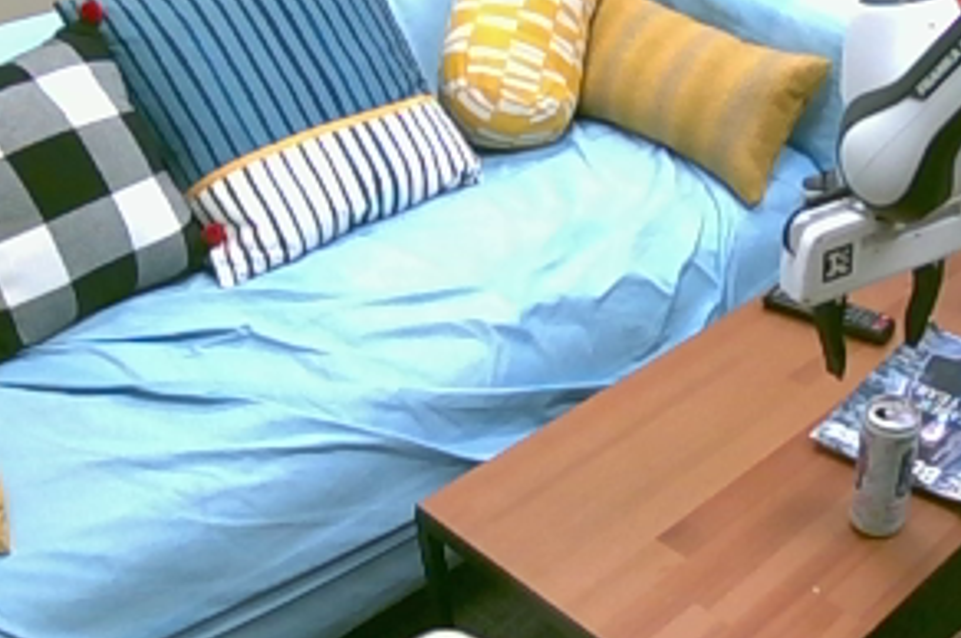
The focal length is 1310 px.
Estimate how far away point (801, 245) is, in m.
1.07
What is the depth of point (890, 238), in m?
1.12
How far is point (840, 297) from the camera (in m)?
1.13
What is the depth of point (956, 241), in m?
1.16
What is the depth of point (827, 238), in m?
1.07
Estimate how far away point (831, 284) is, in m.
1.10
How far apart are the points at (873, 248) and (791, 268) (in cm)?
7.5
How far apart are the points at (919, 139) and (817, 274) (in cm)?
21.5
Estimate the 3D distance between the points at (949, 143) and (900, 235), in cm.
24.1
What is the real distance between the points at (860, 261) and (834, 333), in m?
0.07
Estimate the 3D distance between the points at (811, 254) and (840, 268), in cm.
3.8
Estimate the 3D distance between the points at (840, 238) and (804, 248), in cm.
3.4
